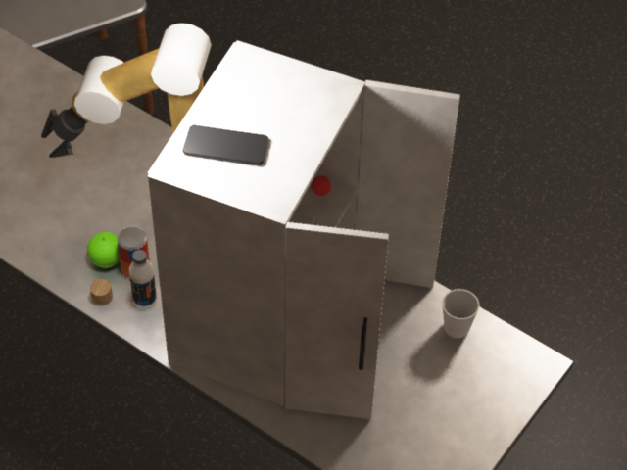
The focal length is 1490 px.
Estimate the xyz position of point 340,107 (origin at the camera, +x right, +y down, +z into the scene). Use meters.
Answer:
(0.052, -0.247, 2.883)

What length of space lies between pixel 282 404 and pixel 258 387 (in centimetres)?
6.6

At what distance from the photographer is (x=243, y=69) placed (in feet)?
9.650

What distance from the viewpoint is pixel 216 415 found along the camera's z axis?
4.068 meters

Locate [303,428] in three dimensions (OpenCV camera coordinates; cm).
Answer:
(-2.2, 41.0, 316.8)

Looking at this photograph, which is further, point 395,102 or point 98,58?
point 98,58

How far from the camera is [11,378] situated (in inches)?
162.56

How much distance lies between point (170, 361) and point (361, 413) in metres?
0.436

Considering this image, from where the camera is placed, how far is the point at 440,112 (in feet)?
9.644

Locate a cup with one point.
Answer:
(459, 311)

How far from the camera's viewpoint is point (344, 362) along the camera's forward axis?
302.2cm

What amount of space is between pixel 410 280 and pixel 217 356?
1.663 feet

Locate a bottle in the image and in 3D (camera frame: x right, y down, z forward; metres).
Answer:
(142, 281), at (-0.373, 0.102, 3.262)

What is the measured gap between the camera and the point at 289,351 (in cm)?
301.5

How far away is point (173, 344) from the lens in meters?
3.196

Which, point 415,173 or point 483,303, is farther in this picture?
point 483,303

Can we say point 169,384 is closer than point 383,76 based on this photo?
Yes

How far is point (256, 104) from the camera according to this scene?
9.462 feet

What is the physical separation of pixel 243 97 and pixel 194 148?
0.541ft
